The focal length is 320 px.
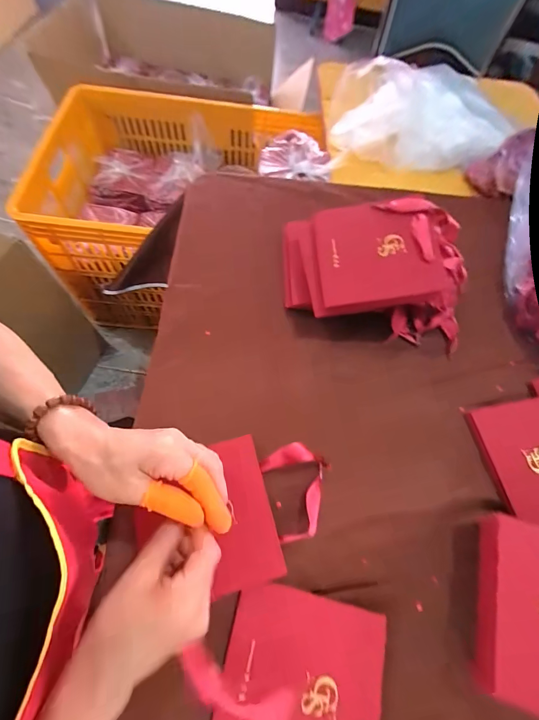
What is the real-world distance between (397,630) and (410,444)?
0.18m

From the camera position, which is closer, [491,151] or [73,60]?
[491,151]

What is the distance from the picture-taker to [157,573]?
0.736 ft

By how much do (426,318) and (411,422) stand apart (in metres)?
0.15

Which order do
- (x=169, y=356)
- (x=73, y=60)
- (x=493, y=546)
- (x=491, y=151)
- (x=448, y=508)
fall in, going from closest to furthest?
(x=493, y=546)
(x=448, y=508)
(x=169, y=356)
(x=491, y=151)
(x=73, y=60)

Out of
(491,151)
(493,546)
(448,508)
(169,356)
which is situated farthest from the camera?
(491,151)

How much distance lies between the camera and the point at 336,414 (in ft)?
1.38

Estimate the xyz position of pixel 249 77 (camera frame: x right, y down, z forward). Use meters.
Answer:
(-0.070, -1.000, 1.149)

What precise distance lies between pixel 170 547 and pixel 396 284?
0.34 metres

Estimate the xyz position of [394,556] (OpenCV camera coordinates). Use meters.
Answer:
(0.134, 0.210, 0.348)

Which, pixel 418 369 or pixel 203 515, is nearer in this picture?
pixel 203 515

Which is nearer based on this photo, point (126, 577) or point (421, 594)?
point (126, 577)

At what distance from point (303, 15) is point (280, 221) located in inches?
95.39

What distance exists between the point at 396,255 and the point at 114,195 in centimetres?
82.9

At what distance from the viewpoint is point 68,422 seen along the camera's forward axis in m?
0.25

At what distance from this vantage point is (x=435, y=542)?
1.142 feet

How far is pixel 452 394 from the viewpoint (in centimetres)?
42.6

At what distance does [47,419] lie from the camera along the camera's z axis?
0.25m

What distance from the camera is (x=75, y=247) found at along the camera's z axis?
734 millimetres

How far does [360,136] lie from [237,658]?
83.9 cm

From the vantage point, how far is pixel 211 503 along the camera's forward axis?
0.24 metres

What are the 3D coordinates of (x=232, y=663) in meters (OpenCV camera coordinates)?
(-0.034, 0.275, 0.294)

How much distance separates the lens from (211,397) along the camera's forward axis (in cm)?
44.2
